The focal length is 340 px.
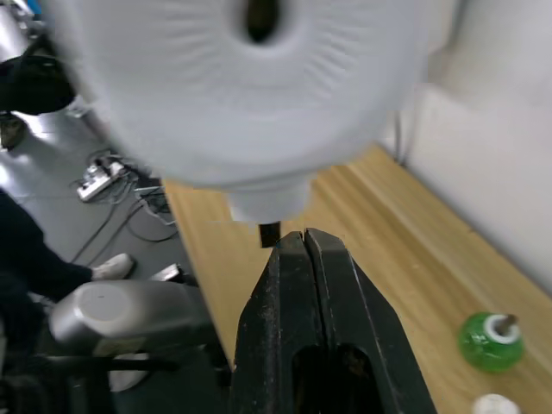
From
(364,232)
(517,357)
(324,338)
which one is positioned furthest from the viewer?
(364,232)

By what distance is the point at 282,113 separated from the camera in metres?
0.07

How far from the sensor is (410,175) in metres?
0.42

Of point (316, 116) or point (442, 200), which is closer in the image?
point (316, 116)

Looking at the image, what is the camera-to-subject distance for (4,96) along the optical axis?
0.818 ft

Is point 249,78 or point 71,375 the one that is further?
point 71,375

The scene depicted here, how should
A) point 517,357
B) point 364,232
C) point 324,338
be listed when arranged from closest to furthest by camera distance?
1. point 324,338
2. point 517,357
3. point 364,232

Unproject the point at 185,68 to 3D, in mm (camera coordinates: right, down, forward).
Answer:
(-18, -27, 65)

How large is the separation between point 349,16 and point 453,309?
1.024ft

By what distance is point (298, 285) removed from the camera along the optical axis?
0.225 ft

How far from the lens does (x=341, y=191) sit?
41.0 cm

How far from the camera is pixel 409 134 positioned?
40.7cm

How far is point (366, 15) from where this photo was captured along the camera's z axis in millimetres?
66

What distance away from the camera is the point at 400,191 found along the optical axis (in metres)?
0.40

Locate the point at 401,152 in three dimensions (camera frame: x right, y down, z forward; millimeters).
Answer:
(162, -69, 436)

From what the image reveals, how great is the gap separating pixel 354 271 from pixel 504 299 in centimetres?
30.6

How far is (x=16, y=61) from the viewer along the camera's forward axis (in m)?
0.23

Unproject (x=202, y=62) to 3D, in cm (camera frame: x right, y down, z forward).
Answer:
(-1.4, -2.8, 6.5)

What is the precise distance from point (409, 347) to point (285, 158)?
4.3 centimetres

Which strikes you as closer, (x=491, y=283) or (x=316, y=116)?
(x=316, y=116)

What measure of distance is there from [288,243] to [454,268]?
0.998 feet

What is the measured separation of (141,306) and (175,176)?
1.455 feet

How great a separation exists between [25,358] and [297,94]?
1.488 feet
